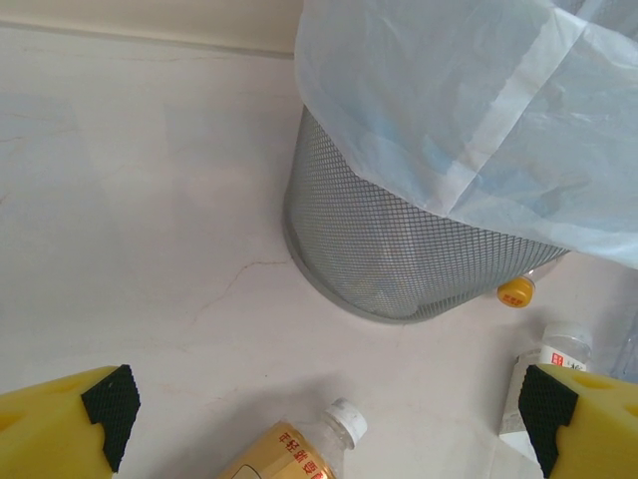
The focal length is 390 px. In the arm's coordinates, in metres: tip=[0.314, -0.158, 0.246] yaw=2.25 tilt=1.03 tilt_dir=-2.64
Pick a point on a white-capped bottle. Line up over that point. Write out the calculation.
White-capped bottle: at (293, 451)
Going straight down, the gripper lands at: (238, 449)
Offset right in the picture ≈ 0.029 m
Offset up in the picture ≈ -0.004 m
Picture right, in the arm's axes = (cos(yaw), sin(yaw)) = (cos(2.25), sin(2.25)) = (-0.628, 0.778)
Picture up, in the arm's axes = (-sin(yaw), cos(yaw)) = (-0.778, -0.628)
Move = offset right · picture right + offset up · picture up = 0.029 · (-0.628, 0.778) + (-0.004) · (-0.778, -0.628) = (-0.015, 0.025) m
New position = tip + move = (0.314, -0.158) + (-0.015, 0.025) = (0.299, -0.133) m
Length of the move = √((-0.015)² + 0.025²) = 0.029 m
Already lined up (within 0.02 m)? 0.029 ≥ 0.02, so no
